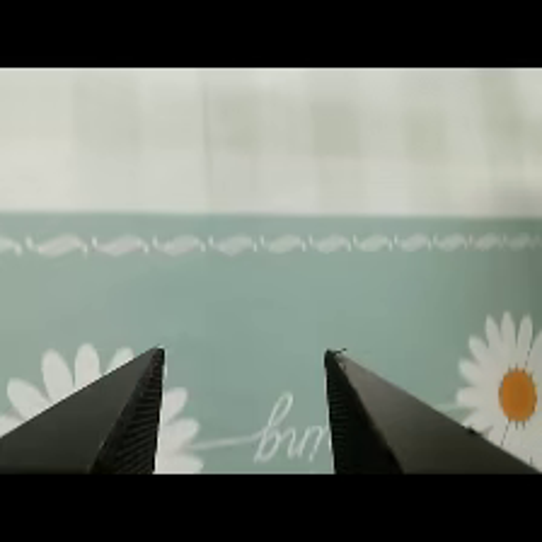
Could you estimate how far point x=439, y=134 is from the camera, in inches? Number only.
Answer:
17.2
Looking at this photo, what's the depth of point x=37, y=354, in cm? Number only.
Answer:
30.5
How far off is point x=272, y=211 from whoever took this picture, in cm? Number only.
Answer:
37.1
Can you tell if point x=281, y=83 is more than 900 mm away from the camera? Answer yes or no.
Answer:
no
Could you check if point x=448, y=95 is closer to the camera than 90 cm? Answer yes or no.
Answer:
yes
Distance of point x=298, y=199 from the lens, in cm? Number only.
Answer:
38.0
